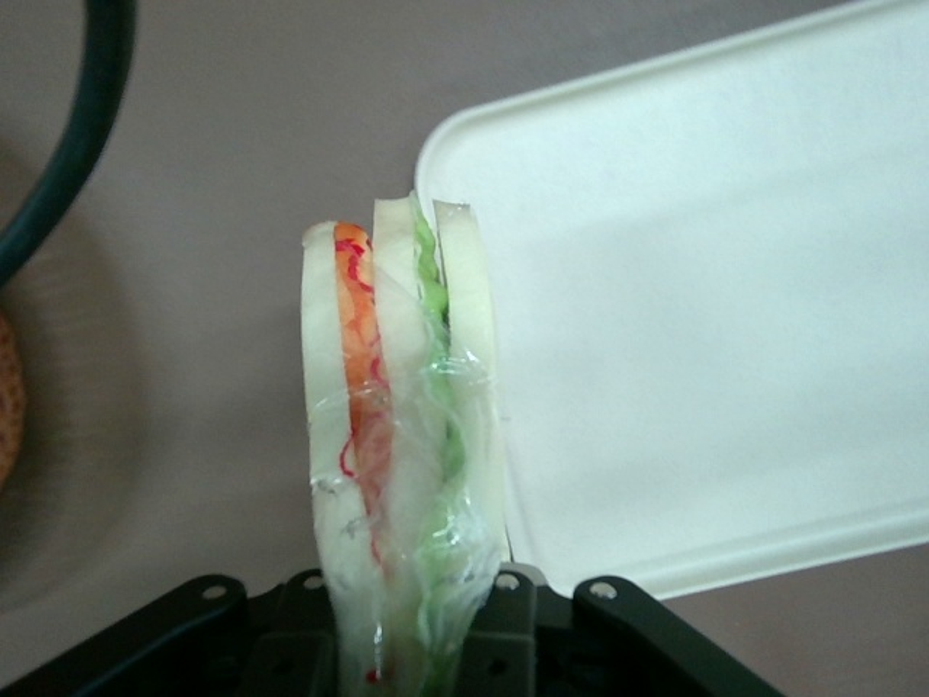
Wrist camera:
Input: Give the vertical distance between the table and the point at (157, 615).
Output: 8.0 inches
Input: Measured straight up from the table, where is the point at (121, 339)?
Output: 0.0 inches
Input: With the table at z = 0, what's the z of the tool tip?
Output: 5.3 inches
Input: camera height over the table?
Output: 11.2 inches
